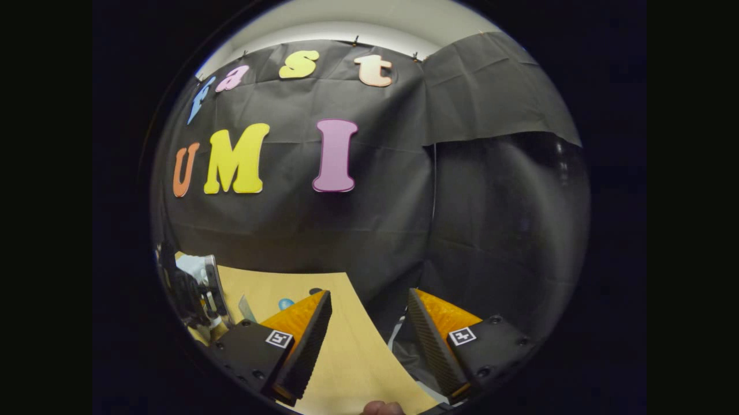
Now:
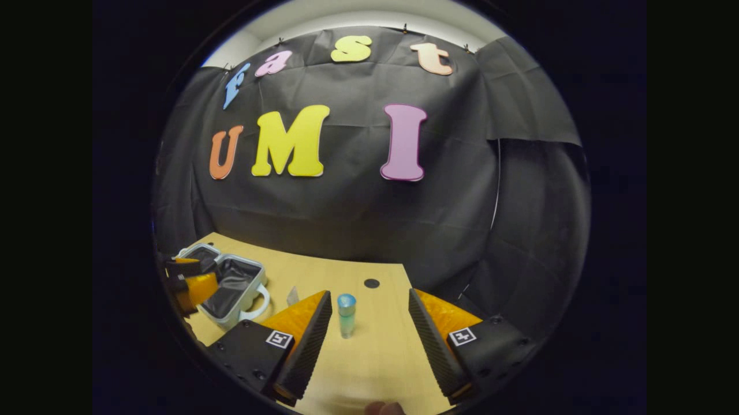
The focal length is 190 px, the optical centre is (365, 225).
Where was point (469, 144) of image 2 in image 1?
[401, 152]
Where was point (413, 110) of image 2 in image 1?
[344, 124]
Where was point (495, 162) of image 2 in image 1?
[431, 165]
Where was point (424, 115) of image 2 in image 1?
[354, 128]
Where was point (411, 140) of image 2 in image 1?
[341, 153]
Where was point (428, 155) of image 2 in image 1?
[358, 166]
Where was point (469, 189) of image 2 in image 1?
[403, 195]
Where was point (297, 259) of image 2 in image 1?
[245, 274]
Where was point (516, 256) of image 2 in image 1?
[459, 254]
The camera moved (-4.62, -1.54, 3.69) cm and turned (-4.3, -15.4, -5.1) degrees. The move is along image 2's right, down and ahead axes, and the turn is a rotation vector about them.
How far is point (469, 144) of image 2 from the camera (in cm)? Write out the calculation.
Same point in image 1: (401, 152)
Lens distortion: too large to triangulate
Depth ≈ 68.7 cm
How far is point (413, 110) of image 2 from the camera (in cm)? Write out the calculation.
Same point in image 1: (344, 124)
Lens distortion: too large to triangulate
Depth ≈ 62.7 cm
